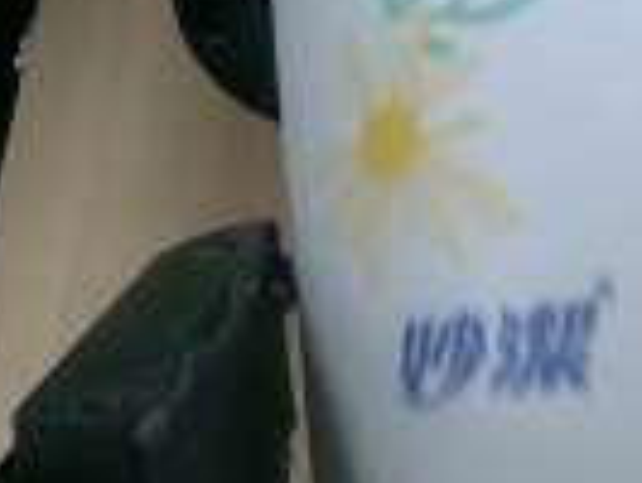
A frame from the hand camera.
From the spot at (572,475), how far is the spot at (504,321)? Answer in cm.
1.1
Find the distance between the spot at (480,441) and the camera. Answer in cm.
6.8
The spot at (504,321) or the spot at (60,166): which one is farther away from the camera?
spot at (60,166)
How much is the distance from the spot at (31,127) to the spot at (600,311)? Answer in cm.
26.0
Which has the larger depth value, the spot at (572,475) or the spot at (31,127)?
spot at (31,127)
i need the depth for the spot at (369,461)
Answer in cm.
7.5
